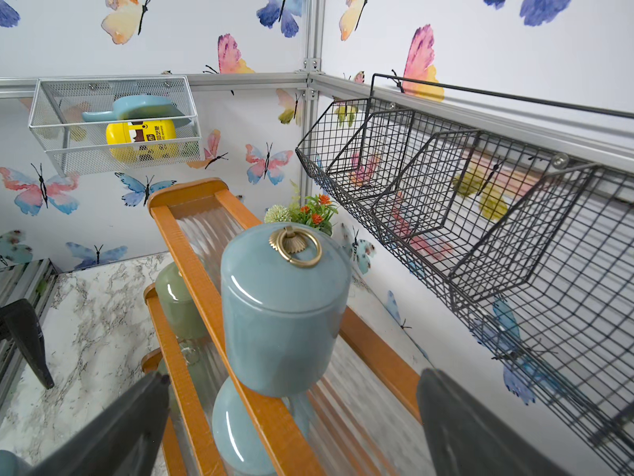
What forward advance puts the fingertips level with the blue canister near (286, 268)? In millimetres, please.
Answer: 50 millimetres
